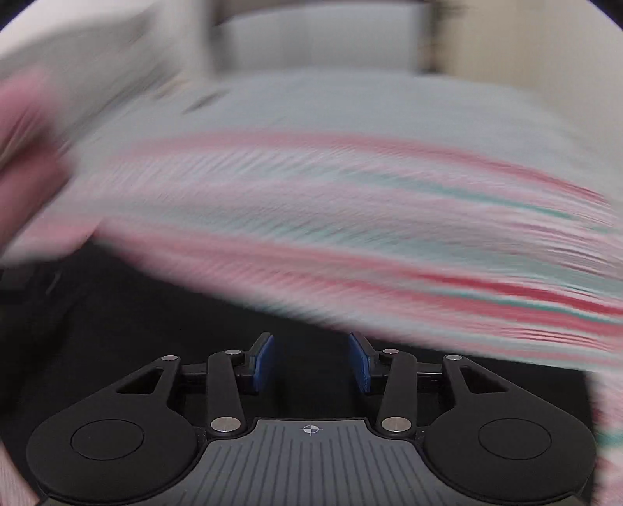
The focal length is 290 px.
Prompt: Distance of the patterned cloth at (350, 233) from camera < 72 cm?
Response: yes

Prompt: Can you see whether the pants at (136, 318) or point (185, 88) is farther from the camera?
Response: Point (185, 88), I'd say.

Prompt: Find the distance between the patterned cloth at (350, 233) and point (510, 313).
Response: I get 17.6 cm.

